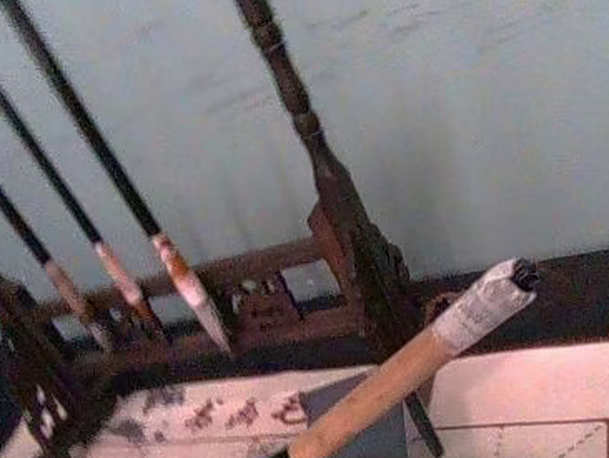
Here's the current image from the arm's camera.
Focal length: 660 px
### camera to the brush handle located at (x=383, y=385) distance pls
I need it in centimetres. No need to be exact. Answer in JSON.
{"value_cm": 21}

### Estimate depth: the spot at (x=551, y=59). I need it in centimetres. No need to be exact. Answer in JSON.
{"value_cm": 35}

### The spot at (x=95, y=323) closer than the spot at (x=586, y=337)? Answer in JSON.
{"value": false}

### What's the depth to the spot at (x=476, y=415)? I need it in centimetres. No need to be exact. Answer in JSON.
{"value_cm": 32}

